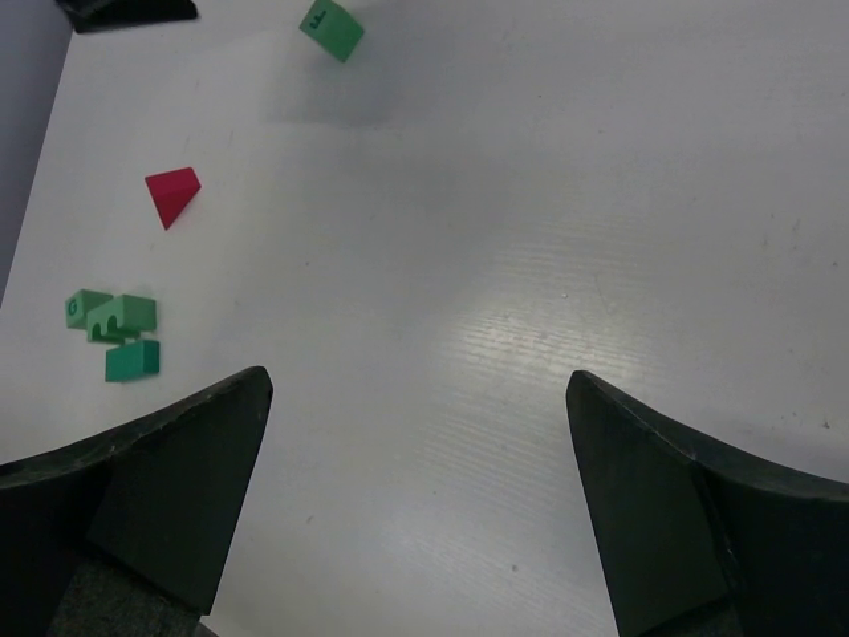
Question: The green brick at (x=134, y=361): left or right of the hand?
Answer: left

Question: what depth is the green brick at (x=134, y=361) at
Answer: 452 mm

